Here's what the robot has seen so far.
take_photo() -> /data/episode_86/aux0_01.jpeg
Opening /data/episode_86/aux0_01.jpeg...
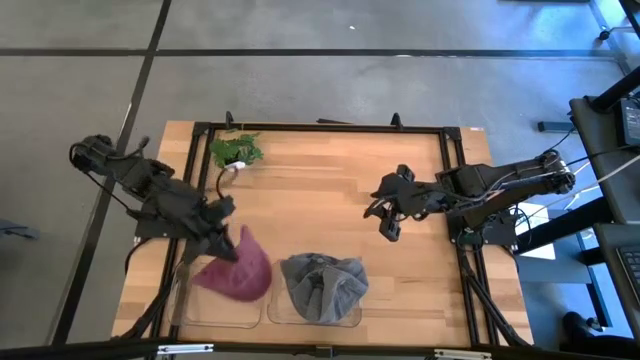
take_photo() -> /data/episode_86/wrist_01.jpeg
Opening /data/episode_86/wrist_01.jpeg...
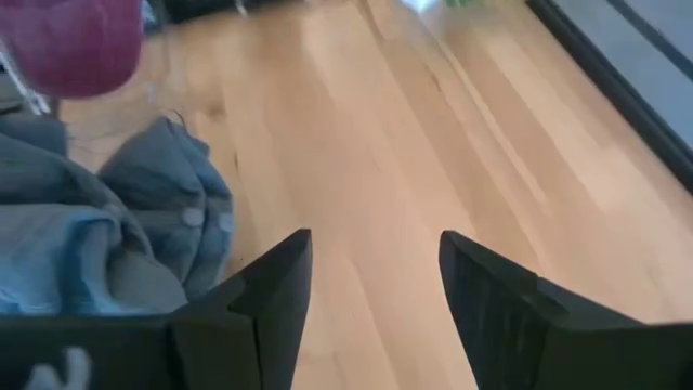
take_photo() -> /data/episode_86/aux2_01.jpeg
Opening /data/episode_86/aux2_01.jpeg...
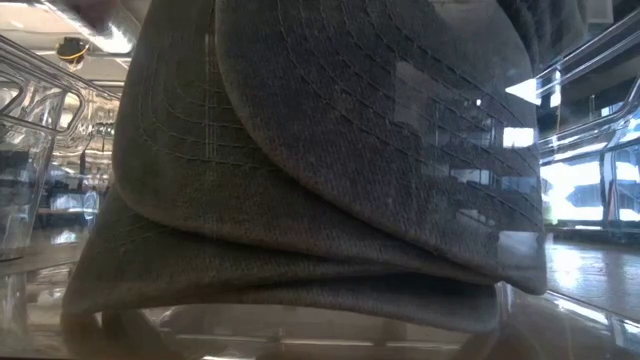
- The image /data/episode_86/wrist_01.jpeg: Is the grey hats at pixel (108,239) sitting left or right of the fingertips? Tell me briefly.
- Confirmed: left.
